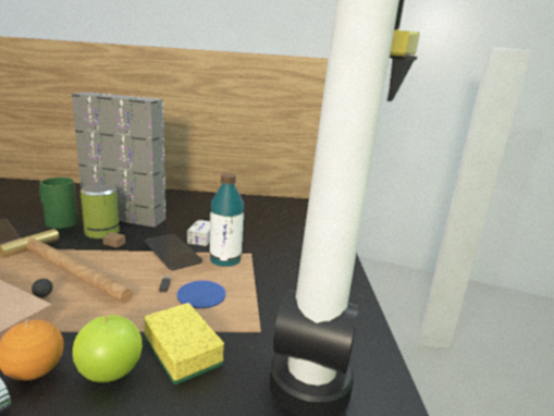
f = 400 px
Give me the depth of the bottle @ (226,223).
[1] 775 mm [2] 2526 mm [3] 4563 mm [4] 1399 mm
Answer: 1
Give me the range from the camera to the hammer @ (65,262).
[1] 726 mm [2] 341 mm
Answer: 1
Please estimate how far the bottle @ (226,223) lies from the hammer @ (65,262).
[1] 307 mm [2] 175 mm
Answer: 1
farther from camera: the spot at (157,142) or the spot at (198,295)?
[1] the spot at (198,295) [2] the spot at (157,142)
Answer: 2
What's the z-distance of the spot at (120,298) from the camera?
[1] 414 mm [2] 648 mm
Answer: 2
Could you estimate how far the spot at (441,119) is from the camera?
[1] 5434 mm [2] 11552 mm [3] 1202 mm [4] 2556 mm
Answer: 4
